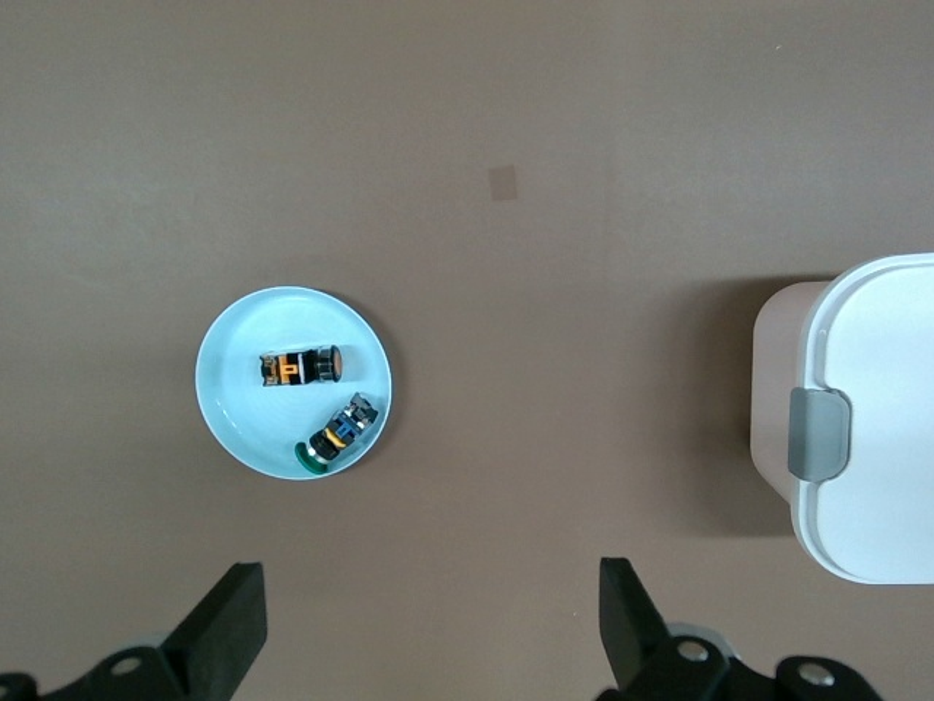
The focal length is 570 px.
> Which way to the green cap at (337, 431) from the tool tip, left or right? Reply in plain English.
The answer is left.
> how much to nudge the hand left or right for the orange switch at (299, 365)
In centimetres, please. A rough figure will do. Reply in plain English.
Around 14 cm to the left.
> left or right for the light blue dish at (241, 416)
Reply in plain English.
Going by the photo, left.
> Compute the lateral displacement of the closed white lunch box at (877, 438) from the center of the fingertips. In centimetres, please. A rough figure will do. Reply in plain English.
I'd say 29 cm to the right.
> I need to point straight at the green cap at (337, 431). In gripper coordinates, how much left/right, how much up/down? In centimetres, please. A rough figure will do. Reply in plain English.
It's 11 cm to the left and 4 cm down.
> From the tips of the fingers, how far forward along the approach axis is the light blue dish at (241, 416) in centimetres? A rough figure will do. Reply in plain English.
About 38 cm, forward only.
